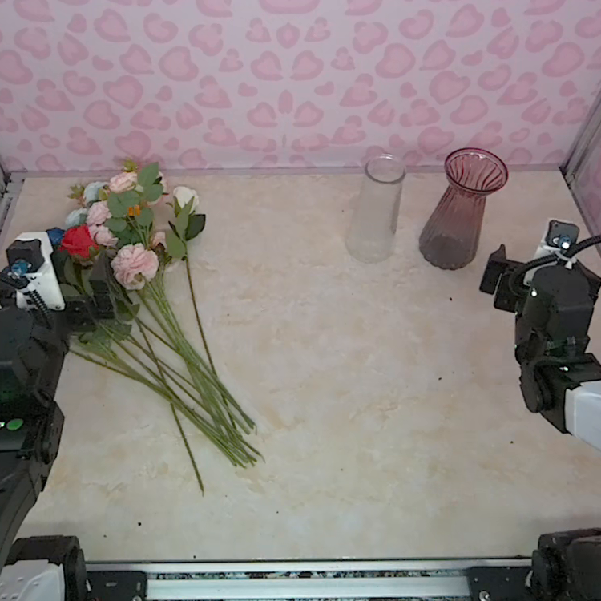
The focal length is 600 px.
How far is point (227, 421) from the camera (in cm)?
90.0
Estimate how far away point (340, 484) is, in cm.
84.5
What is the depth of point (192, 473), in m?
0.85
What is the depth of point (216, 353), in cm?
97.5
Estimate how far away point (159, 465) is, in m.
0.86
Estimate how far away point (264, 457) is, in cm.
86.6
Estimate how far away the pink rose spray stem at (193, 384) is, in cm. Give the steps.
Real size ≈ 32.6 cm
Opposite edges: (128, 307), (258, 460)
Size in the image = sqrt((258 - 128)^2 + (460 - 307)^2) = 201 px
Distance = focal length * real size / size in the image = 600 * 32.6 / 201 = 97.3 cm
